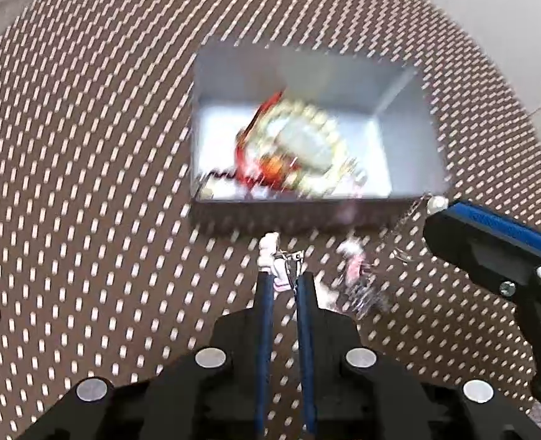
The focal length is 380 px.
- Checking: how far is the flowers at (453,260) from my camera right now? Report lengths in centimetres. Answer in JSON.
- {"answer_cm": null}
- Can you tell how far point (402,113) is from the camera? Report lengths in centimetres. Answer in JSON.
- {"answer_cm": 32}
- Less than 39 cm from the camera: is that where point (251,255) is? Answer in JSON.
- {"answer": true}
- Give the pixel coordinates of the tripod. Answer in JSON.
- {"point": null}
- Can you measure the open grey metal box at (402,99) to point (426,356)? Report lengths in centimetres. Answer in JSON.
- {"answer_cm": 22}
